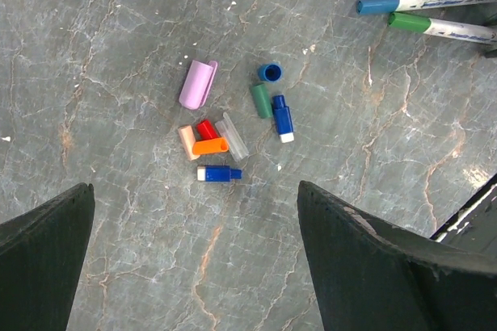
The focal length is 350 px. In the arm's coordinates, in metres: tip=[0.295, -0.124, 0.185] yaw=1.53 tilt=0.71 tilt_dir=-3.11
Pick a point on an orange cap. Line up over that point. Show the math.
Orange cap: pixel (208, 147)
Spot straight below the gripper: (206, 133)
Gap right in the picture ≈ 0.001 m
Gap up in the picture ≈ -0.011 m
Picture right, in the arm's axes = (cos(yaw), sin(yaw)) = (cos(1.53), sin(1.53)) = (0.041, 0.999)
Picture up, in the arm's axes = (-sin(yaw), cos(yaw)) = (-0.999, 0.041)
Move = gap right × picture right + gap up × picture up = 0.001 × (0.041, 0.999) + (-0.011) × (-0.999, 0.041) = (0.011, 0.001) m
New position = tip + move = (0.295, -0.124) + (0.011, 0.001) = (0.306, -0.123) m
Length of the move = √(0.011² + 0.001²) = 0.011 m
Lined up before the move (within 0.02 m)? 0.011 < 0.02, so yes
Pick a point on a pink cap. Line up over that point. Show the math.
Pink cap: pixel (201, 71)
Spot straight below the gripper: (206, 133)
Gap right in the picture ≈ -0.004 m
Gap up in the picture ≈ 0.054 m
Picture right, in the arm's axes = (cos(yaw), sin(yaw)) = (cos(1.53), sin(1.53)) = (0.041, 0.999)
Picture up, in the arm's axes = (-sin(yaw), cos(yaw)) = (-0.999, 0.041)
Move = gap right × picture right + gap up × picture up = -0.004 × (0.041, 0.999) + 0.054 × (-0.999, 0.041) = (-0.054, -0.002) m
New position = tip + move = (0.295, -0.124) + (-0.054, -0.002) = (0.241, -0.126) m
Length of the move = √((-0.054)² + (-0.002)²) = 0.054 m
Lined up before the move (within 0.02 m)? 0.054 ≥ 0.02, so no
